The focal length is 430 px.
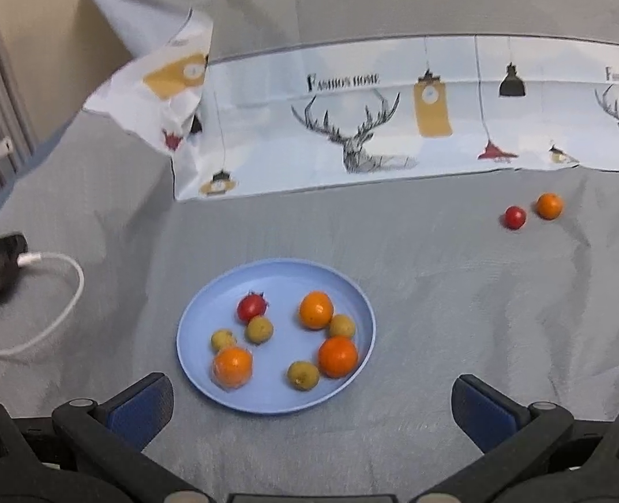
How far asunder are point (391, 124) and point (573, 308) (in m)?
0.46

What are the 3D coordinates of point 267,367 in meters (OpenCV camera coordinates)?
(-0.041, 0.111, 0.401)

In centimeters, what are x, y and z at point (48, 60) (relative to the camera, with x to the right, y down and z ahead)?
(-62.3, -46.6, 81.5)

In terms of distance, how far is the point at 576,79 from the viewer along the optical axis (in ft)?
2.23

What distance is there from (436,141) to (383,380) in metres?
0.49

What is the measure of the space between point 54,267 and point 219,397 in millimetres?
189

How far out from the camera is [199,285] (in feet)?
1.66

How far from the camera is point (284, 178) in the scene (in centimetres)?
68.2

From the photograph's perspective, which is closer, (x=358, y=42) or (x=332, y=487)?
(x=332, y=487)

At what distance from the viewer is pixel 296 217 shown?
23.57 inches

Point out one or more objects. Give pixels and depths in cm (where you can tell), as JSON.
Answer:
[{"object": "red tomato", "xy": [251, 307], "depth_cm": 43.5}, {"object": "grey cloth", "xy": [443, 293], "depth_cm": 46.6}, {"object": "white cable", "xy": [79, 284]}, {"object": "blue plate", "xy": [207, 316], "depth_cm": 44.5}]

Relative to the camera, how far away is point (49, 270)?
325 millimetres

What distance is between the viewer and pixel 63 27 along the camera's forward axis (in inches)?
30.33

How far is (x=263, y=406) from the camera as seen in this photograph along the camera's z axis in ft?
1.20

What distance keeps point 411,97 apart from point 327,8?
217 millimetres

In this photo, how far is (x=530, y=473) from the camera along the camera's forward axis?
6.5cm

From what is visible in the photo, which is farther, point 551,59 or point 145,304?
point 551,59

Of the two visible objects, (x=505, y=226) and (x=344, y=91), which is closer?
(x=505, y=226)
